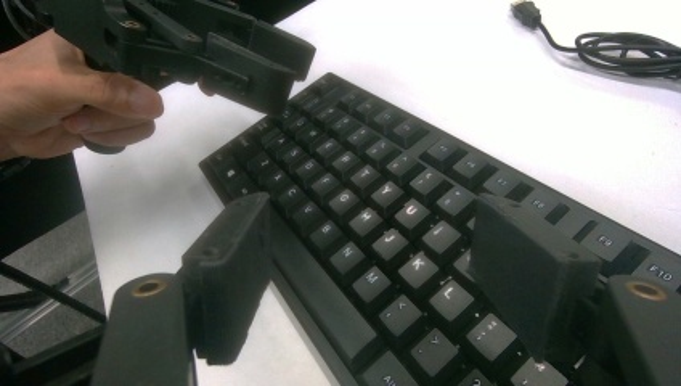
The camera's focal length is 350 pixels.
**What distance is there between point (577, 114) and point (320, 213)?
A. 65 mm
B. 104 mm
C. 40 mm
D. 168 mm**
D.

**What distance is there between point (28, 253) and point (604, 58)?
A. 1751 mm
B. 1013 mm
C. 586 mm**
A.

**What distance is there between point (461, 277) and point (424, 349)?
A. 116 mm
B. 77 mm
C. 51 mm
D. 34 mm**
D.

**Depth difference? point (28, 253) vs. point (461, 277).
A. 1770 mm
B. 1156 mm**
B.

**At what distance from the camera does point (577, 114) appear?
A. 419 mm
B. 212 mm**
B.

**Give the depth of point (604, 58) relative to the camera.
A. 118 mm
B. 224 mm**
B.

